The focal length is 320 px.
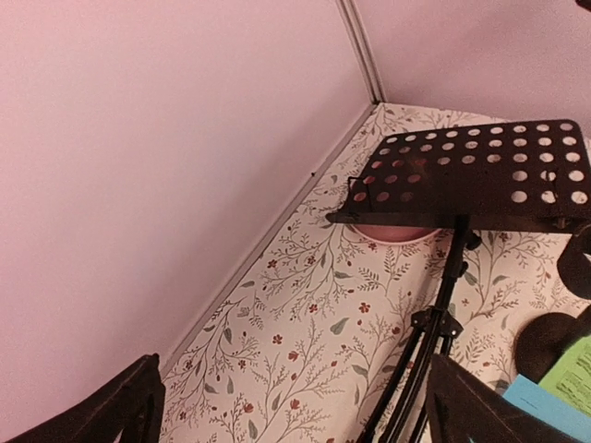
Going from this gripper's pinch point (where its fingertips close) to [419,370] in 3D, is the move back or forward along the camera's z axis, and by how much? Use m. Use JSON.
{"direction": "forward", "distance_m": 0.219}

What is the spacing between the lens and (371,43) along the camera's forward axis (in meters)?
0.67

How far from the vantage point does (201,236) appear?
0.53m

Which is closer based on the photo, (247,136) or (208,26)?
(208,26)

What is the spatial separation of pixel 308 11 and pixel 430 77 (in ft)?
1.05

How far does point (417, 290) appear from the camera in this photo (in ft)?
1.38

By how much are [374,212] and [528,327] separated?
10.86 inches

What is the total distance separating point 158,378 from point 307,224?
50.4cm

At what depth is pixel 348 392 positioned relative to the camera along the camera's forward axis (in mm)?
369

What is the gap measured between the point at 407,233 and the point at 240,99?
0.35 metres

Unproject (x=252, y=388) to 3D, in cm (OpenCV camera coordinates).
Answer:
(-6.1, 25.6, 42.4)

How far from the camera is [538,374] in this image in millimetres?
260

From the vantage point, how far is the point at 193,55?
422 millimetres

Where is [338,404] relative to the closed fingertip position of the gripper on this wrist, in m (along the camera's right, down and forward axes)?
(0.060, 0.195, 0.270)

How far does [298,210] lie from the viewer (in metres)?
0.62

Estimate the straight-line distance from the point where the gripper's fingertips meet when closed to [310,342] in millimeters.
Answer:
370

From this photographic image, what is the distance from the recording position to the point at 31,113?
0.930 ft

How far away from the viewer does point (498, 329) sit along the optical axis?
1.097 feet

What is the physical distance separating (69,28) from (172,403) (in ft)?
1.95

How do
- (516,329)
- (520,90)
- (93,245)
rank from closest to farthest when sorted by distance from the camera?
(516,329) < (93,245) < (520,90)

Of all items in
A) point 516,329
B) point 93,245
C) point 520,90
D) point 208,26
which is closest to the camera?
point 516,329

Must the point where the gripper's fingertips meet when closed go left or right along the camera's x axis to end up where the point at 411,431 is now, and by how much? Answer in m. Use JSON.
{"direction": "right", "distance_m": 0.143}

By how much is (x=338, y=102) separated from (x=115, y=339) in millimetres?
663

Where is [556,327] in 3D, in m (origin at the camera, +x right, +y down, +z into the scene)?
(0.327, 0.136, 0.280)

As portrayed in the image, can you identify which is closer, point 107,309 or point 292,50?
point 107,309

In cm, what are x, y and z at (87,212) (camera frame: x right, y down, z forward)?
(-28.4, -0.7, 37.3)

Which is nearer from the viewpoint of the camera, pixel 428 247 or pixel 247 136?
pixel 428 247
